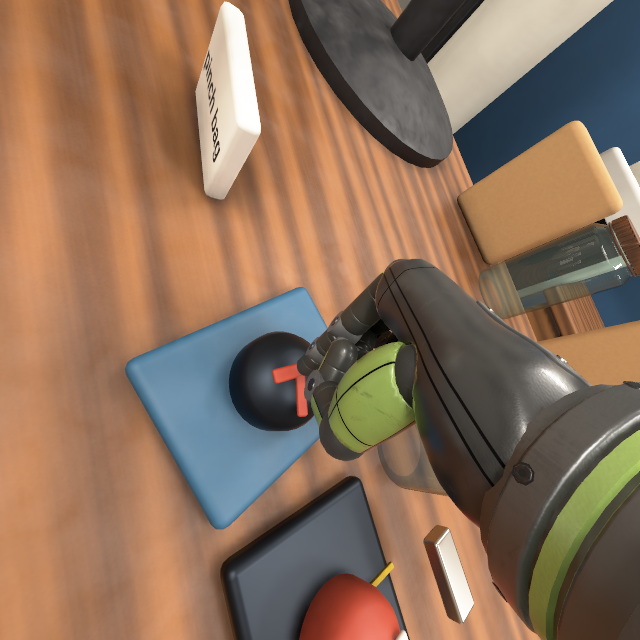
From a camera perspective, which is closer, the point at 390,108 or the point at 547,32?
the point at 390,108

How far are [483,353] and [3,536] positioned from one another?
9.34 inches

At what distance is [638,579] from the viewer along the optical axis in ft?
0.130

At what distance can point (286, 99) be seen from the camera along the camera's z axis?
0.395 metres

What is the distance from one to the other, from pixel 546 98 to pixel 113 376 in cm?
311.3

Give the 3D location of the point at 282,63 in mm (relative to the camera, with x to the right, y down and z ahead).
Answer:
(-53, -362, 415)

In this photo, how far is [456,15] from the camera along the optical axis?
157.9 cm

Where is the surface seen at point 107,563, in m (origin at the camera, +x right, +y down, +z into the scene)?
(-0.121, 0.139, 0.167)

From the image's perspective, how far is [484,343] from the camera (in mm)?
79

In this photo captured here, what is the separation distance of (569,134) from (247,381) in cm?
64.9

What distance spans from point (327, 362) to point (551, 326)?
1.319 metres

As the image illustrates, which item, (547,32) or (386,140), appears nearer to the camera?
(386,140)

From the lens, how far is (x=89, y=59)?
249 millimetres

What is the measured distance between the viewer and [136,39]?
0.283 m

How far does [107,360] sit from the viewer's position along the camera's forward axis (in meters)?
0.195

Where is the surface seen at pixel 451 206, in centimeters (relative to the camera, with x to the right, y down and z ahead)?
(27.9, -24.1, 62.4)

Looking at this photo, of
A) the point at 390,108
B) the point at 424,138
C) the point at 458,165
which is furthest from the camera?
the point at 458,165

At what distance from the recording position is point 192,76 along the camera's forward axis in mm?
311

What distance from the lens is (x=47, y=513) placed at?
15.9 cm

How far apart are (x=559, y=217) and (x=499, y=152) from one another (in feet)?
8.063

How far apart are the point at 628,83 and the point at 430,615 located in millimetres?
2968

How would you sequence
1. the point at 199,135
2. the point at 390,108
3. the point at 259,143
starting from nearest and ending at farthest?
1. the point at 199,135
2. the point at 259,143
3. the point at 390,108
